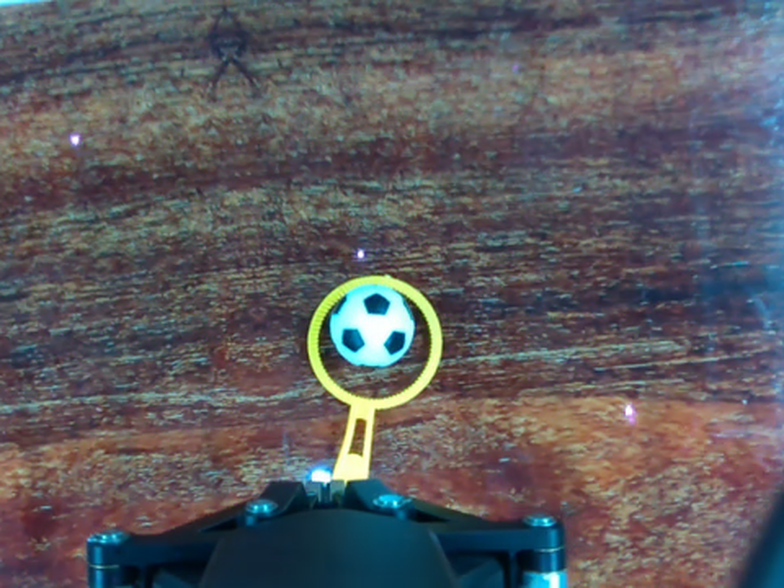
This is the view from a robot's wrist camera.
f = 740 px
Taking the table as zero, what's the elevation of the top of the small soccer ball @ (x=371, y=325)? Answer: 3.3 cm
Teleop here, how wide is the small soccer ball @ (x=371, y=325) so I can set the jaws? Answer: 3.4 cm
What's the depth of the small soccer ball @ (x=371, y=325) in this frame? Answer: 29.1 cm
